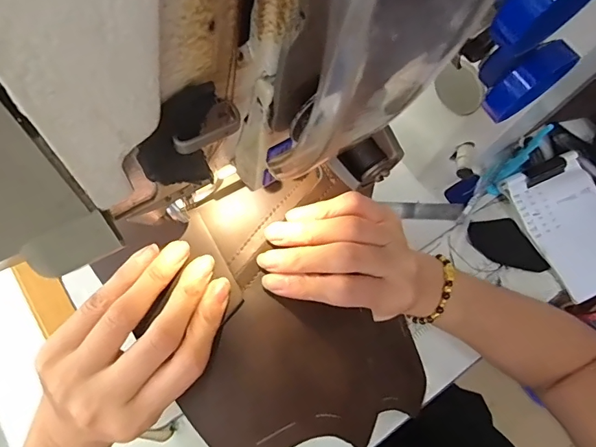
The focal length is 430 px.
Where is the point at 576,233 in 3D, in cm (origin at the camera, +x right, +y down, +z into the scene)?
(29.4, 1.1, 46.0)

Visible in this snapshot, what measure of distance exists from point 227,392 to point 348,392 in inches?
2.56

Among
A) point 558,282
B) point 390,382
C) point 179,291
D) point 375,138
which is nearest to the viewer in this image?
point 375,138

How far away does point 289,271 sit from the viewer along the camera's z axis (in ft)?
0.765

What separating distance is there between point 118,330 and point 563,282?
424 millimetres

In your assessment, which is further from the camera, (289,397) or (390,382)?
(390,382)

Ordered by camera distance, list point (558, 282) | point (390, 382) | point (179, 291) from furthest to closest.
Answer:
point (558, 282), point (390, 382), point (179, 291)

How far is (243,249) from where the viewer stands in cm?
24.5

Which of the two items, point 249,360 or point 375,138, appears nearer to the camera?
point 375,138

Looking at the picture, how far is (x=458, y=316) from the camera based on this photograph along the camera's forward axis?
12.52 inches

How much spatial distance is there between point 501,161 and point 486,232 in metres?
0.093

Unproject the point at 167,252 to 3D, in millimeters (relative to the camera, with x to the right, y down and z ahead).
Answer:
(-71, 16, 231)

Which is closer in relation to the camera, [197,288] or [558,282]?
[197,288]

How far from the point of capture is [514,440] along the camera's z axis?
586 millimetres

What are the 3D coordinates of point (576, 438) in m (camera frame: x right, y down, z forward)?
(0.225, 0.174, 0.352)

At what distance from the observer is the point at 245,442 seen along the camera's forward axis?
210mm

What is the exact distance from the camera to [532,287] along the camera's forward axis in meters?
0.440

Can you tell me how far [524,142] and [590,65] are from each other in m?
0.094

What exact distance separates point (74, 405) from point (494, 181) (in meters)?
0.446

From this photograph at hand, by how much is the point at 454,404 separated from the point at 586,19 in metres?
0.469

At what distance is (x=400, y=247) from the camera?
25.0 cm

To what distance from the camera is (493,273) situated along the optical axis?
446 mm

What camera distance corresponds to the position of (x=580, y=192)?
0.480 meters
